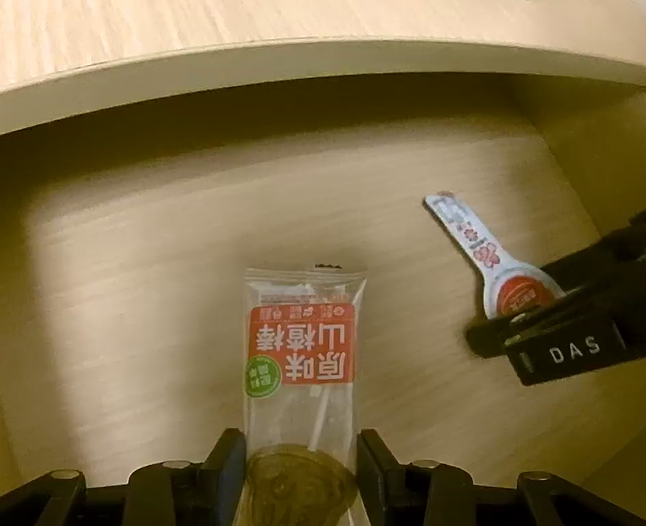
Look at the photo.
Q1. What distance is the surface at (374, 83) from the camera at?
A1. 0.285 m

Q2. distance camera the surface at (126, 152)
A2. 0.221 m

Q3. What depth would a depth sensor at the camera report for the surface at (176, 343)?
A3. 0.191 m

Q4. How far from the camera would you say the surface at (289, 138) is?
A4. 0.250 m

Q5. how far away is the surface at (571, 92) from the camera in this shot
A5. 0.284 m

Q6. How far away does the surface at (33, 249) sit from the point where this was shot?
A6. 0.189 m

